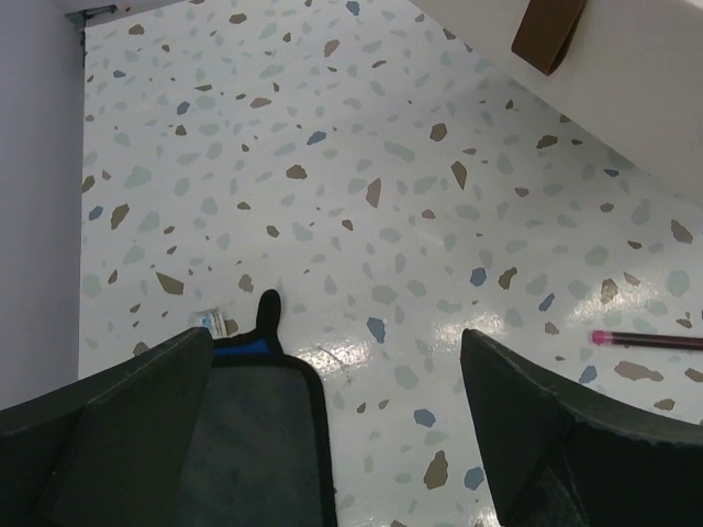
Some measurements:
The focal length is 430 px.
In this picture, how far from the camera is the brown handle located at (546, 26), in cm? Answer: 16.6 centimeters
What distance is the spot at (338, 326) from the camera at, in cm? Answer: 33.8 centimeters
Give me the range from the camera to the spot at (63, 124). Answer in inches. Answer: 17.2 inches
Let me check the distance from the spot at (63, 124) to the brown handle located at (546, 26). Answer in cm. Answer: 46.9 centimeters
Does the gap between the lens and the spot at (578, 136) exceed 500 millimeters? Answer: no
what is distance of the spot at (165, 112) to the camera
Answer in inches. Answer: 16.7 inches
